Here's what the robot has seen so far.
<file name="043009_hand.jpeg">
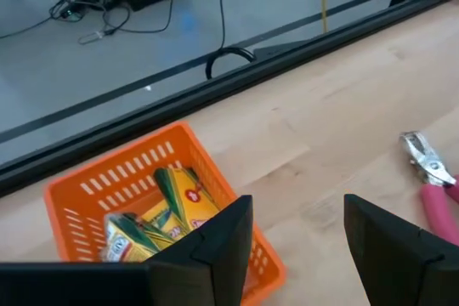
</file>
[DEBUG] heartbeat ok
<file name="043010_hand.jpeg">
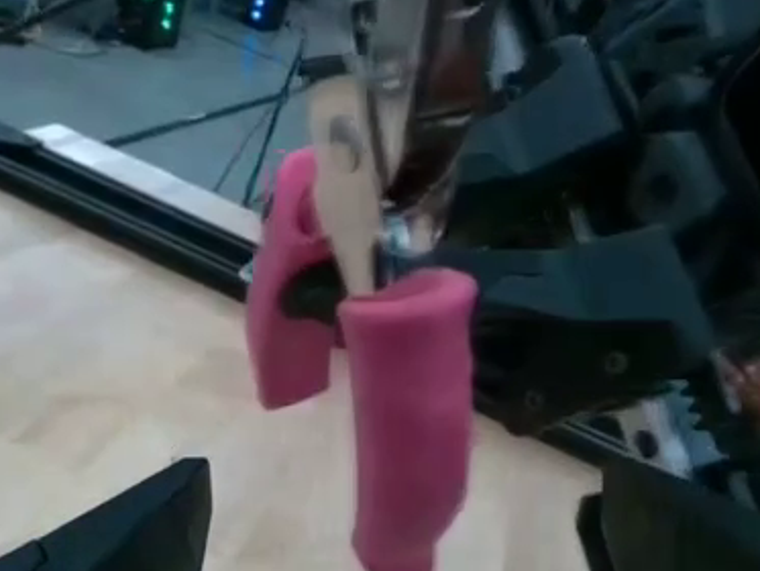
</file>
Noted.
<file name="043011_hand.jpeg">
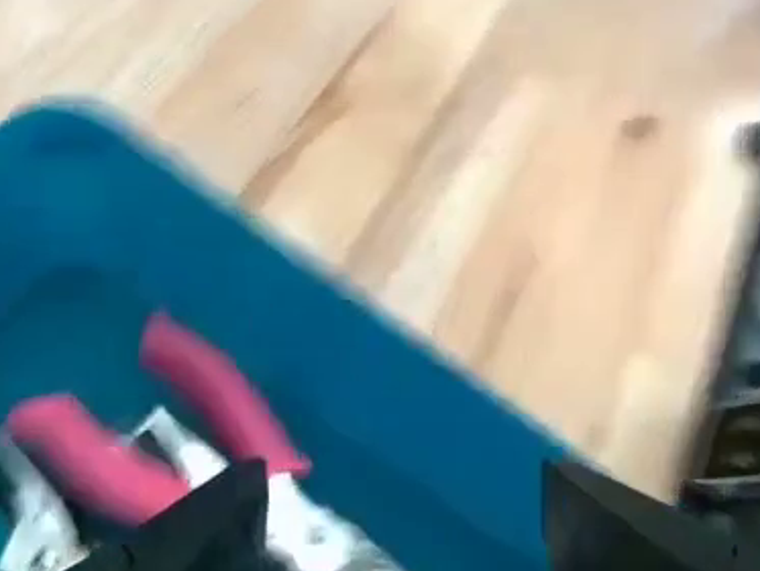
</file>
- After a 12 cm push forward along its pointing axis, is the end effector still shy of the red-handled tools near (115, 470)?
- no
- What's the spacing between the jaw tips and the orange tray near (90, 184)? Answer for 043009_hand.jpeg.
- 18.6 cm
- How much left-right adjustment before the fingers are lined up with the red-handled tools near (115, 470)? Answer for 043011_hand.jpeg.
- left: 7.7 cm
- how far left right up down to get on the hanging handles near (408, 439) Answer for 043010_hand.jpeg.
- right: 0.1 cm; up: 0.8 cm
